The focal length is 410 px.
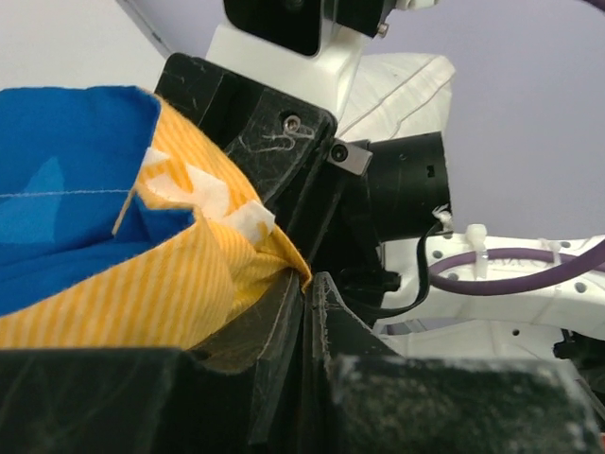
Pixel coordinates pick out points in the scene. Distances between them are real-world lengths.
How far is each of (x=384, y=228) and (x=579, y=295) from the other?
0.16m

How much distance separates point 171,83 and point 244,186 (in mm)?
49

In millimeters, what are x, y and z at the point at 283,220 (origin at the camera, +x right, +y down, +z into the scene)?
(-6, -2, 134)

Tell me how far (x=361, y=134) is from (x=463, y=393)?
333mm

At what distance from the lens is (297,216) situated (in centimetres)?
13.9

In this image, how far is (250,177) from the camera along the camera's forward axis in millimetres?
126

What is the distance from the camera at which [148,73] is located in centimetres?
66.7

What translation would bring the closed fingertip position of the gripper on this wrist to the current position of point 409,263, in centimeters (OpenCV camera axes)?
(6.5, 0.4, 10.3)

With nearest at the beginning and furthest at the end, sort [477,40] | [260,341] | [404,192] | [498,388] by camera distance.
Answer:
[498,388] → [260,341] → [404,192] → [477,40]

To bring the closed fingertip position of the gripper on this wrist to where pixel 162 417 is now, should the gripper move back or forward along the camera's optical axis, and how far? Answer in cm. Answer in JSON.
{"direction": "back", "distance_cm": 11.1}

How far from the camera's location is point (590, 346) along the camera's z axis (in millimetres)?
314

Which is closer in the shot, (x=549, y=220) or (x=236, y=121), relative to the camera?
(x=236, y=121)

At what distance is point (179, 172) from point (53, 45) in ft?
2.03

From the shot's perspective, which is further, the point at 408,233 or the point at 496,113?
the point at 496,113

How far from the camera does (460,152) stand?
61.8 centimetres

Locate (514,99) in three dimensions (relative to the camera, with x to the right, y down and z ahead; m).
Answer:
(0.296, -0.177, 0.554)

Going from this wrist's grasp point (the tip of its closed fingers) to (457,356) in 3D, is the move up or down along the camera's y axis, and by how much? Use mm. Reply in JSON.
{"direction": "down", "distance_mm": 107}

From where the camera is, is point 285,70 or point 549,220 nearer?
point 285,70

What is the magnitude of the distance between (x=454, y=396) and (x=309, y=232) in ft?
0.41

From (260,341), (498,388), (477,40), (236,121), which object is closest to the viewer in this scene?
(498,388)

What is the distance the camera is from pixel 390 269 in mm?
252

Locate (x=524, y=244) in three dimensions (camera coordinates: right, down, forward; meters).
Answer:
(0.159, 0.012, 0.285)

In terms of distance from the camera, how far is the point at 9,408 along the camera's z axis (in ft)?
0.10

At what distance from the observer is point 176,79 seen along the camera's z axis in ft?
0.45

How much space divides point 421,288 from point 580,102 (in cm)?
45.8

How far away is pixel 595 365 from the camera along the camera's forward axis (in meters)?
0.31

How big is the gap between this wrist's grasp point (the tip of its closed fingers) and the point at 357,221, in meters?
0.08
